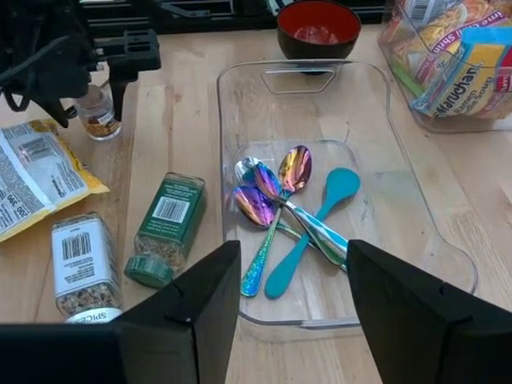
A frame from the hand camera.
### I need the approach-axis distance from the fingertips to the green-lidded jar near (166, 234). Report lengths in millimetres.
177 millimetres along the approach axis.

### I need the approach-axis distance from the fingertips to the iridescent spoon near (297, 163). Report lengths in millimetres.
271 millimetres along the approach axis.

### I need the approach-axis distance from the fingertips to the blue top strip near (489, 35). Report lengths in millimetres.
272 millimetres along the approach axis.

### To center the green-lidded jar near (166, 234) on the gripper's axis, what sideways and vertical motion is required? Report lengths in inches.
Move 3.7 inches left and 3.3 inches down.

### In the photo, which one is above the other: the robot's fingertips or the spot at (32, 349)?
The robot's fingertips appear above the spot at (32, 349) in the photo.

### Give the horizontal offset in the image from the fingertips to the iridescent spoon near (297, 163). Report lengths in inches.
1.2 inches right, more or less.

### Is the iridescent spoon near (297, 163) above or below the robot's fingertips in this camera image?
In the camera image, the iridescent spoon near (297, 163) is above the robot's fingertips.

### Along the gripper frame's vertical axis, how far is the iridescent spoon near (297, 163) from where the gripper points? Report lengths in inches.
Move 1.8 inches down.

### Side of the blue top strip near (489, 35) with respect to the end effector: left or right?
Right.

